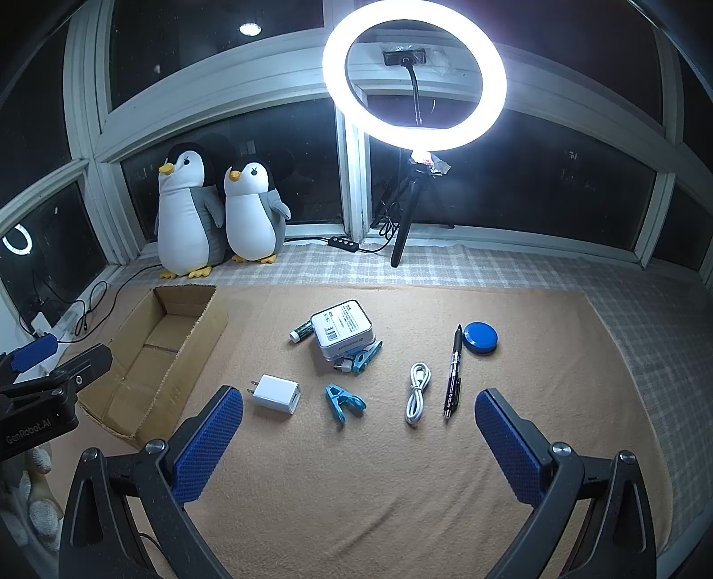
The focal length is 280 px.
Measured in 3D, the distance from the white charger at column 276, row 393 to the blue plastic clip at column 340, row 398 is 73 millimeters.
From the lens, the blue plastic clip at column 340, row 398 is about 300 millimeters away.
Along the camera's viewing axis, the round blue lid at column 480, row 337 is 352 millimeters out.
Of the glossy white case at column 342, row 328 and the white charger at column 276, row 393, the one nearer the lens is the white charger.
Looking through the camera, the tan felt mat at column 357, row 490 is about 229 millimeters away.
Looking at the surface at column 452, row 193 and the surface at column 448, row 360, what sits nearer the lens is the surface at column 448, row 360.
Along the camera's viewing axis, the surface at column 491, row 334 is 353 millimeters out.
